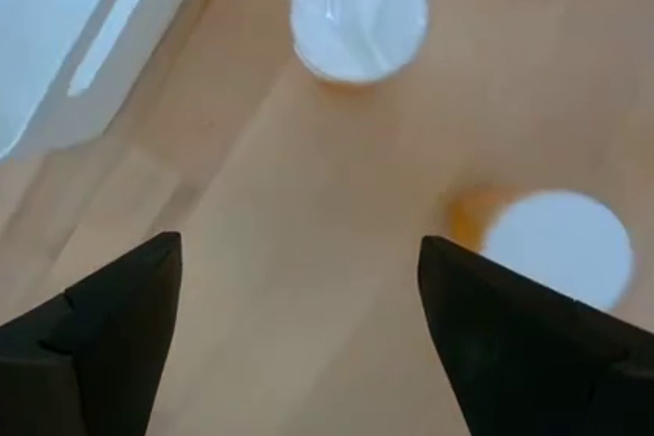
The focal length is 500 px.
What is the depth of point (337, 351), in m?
0.236
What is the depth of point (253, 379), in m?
0.241
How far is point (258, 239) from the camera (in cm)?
23.7
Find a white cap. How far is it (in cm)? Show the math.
Location: (555, 238)
Edges: (503, 212), (631, 271)
Size in the image = √((631 - 503)² + (271 - 212)²) = 141 px
Physical size ≈ 4.3 cm
Depth = focal length · physical size / size in the image = 500 · 4.3 / 141 = 15.2 cm
